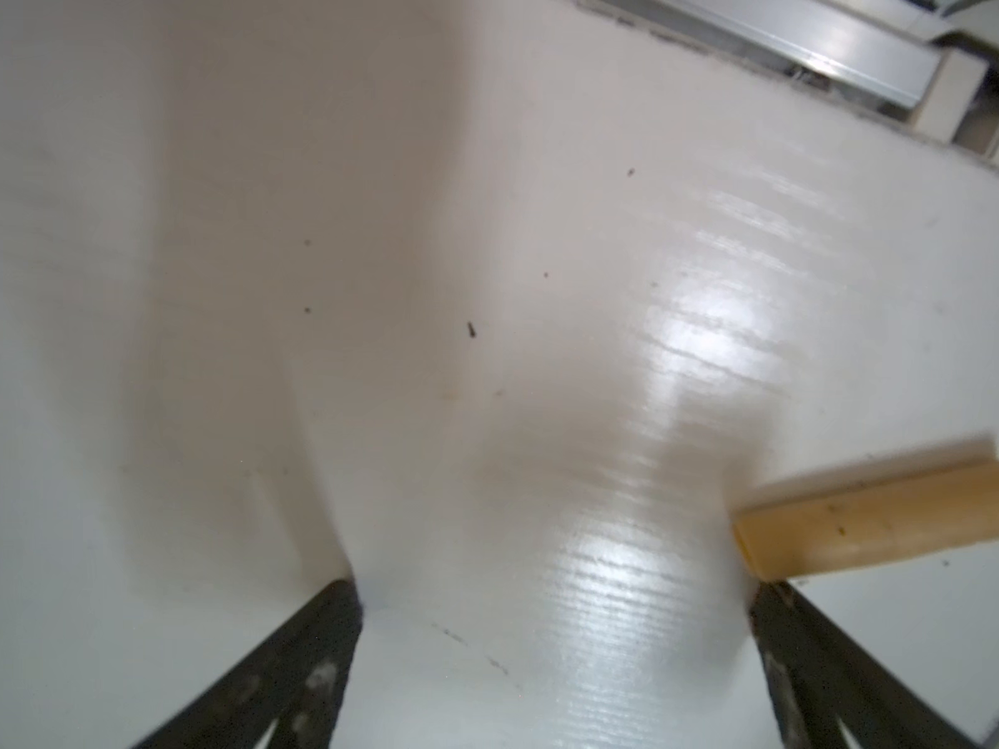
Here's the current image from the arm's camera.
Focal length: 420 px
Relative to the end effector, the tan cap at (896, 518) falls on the right.
